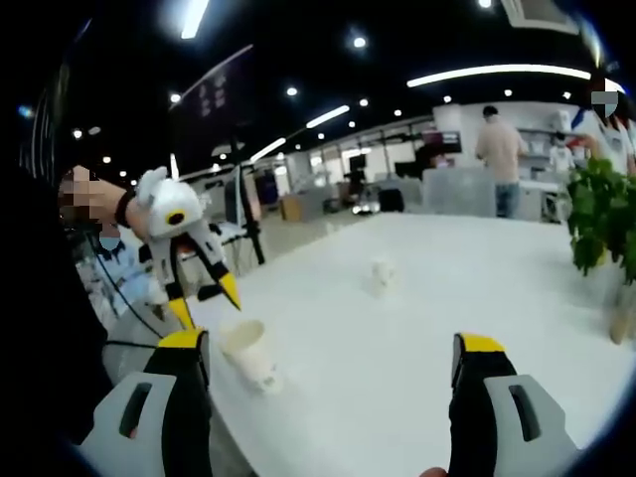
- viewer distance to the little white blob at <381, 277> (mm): 440
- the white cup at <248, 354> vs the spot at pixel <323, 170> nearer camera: white cup at <248, 354>
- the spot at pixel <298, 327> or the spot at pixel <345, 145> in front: spot at pixel <298, 327>
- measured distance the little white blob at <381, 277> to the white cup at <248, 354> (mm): 311
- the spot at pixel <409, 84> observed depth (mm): 2743
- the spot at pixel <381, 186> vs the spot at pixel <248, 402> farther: spot at pixel <381, 186>
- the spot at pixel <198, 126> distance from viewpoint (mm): 658
